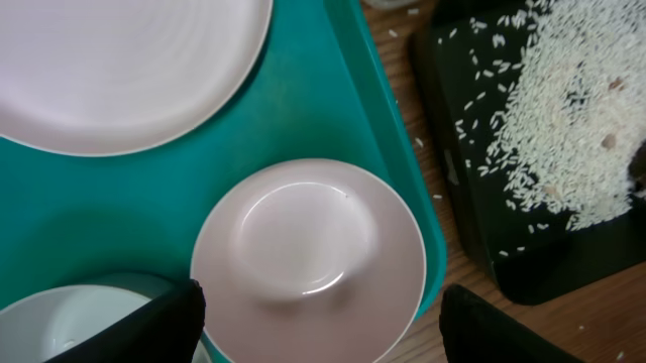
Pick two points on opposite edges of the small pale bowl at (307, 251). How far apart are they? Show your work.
True span: about 11.8 cm
Opposite edges: (192, 260), (426, 260)
Span in the image = 426 - 192 = 234 px
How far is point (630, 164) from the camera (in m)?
0.232
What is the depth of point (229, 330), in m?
0.172
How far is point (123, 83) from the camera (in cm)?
18.7
